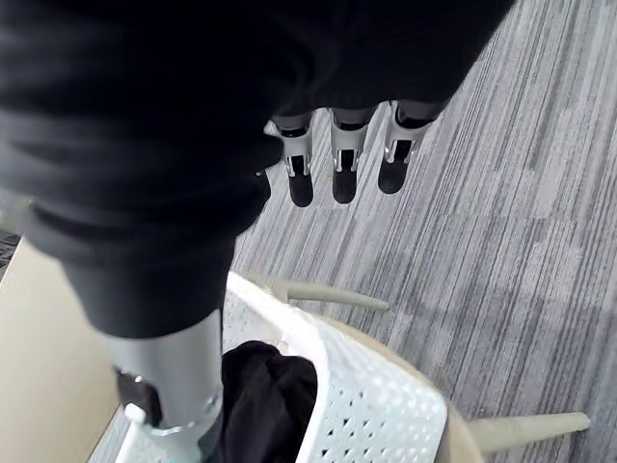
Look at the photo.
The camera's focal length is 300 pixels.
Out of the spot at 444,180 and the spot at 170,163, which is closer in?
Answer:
The spot at 170,163
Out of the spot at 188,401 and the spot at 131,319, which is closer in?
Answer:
The spot at 131,319
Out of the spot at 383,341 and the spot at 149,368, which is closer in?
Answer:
The spot at 149,368
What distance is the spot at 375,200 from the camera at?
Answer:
Roughly 68.9 cm
